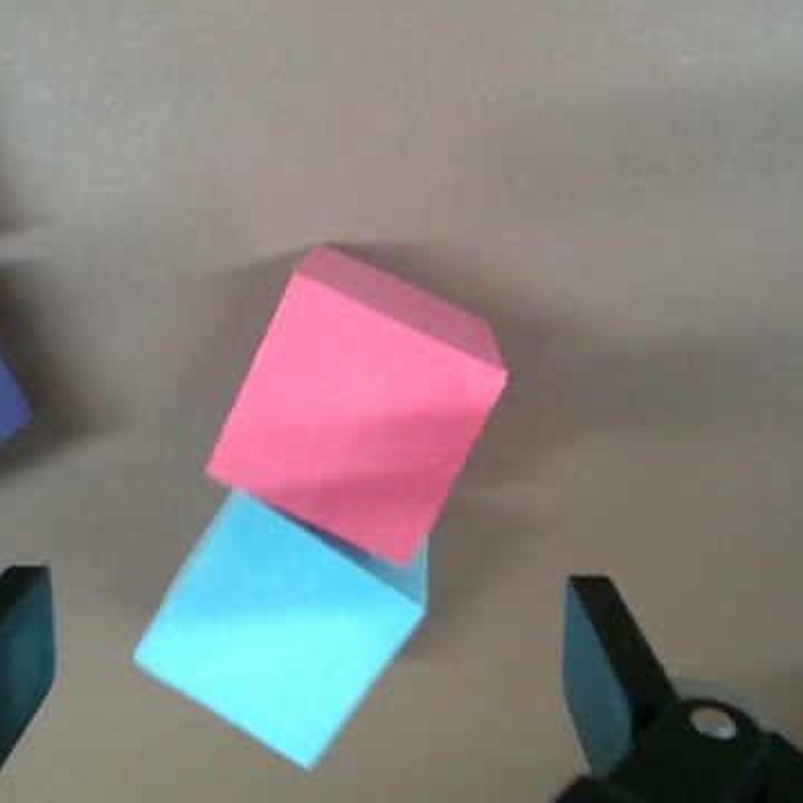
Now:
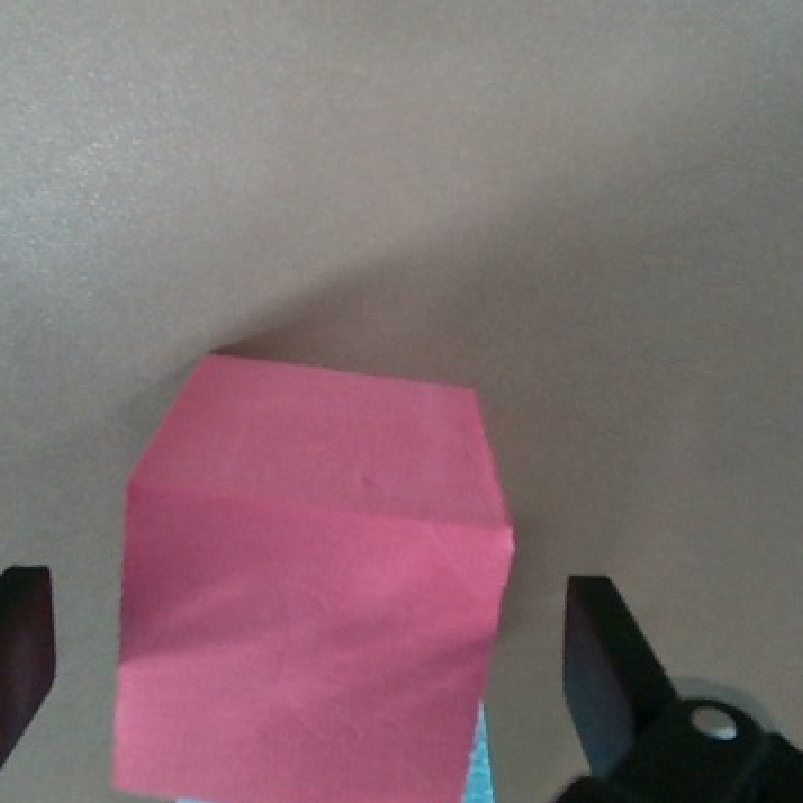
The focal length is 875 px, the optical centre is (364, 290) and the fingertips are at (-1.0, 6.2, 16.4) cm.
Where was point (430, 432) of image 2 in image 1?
[461, 323]
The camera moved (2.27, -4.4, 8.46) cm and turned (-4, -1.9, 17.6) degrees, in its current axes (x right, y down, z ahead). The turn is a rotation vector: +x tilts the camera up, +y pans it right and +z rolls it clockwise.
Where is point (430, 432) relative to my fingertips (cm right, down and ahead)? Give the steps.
In image 1: (461, 323)
Lens distortion: small
With the camera's turn undone = (461, 323) rotated by (4, 1.9, -17.6) degrees = (486, 227)
Disparity in y = 227 - 432 = -205 px
Pixels from centre = 227 - 290 = -63 px
Depth = (focal length * move down - pixels from centre * move ahead) / disparity = (875 * (-4.4) - (-63) * 8.46) / (-205) = (-3850 - (-532.98)) / (-205) = -3317.02 / (-205) = 16.2 cm
Right of the camera = (x - centre x) * depth / focal length = (430 - 364) * 16.2 / 875 = 1.2 cm
Down from the camera = (y - centre y) * depth / focal length = (432 - 290) * 16.2 / 875 = 2.6 cm
Offset = (right, down, depth) - fingertips = (1.2, 2.6, 16.2) - (-1.0, 6.2, 16.4) = (2.2, -3.6, -0.2) cm
Would closing now pinch that exact spot? no
